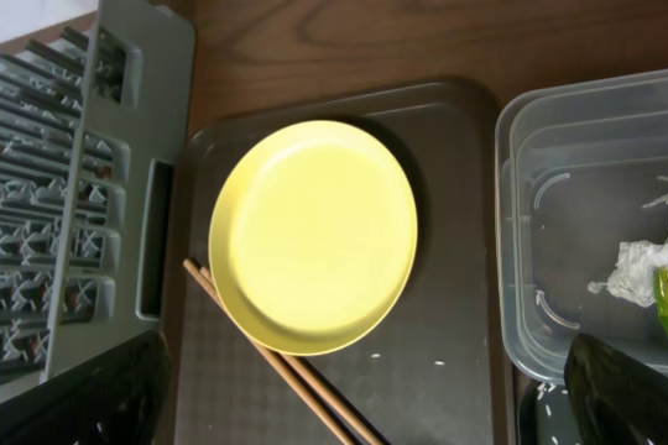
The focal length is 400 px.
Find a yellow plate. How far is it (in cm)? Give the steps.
Location: (314, 226)
Opposite edges: (312, 121), (312, 354)
Size in pixels = 354 − 121 = 233 px
True size ≈ 18.6 cm
Distance from the camera = focal length × true size / size in pixels = 400 × 18.6 / 233 = 31.9 cm
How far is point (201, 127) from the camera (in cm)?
40.9
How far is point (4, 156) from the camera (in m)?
0.404
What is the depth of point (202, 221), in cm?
38.3
